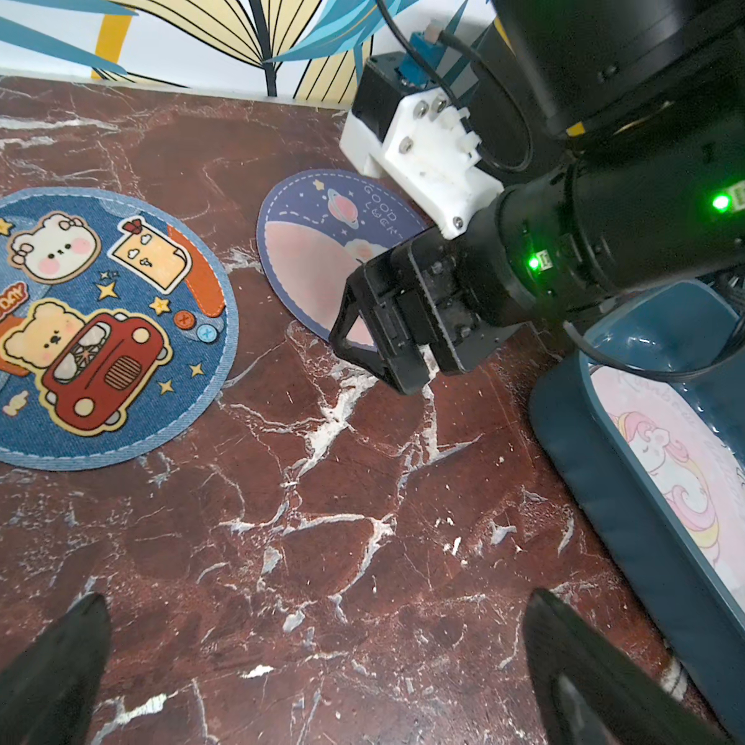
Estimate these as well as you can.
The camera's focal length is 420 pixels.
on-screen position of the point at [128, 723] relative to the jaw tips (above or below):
below
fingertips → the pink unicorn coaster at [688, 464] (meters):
0.42
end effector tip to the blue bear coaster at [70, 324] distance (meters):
0.22
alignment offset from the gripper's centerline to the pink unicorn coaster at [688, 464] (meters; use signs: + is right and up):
[0.32, -0.14]
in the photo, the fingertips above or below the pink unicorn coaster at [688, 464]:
below
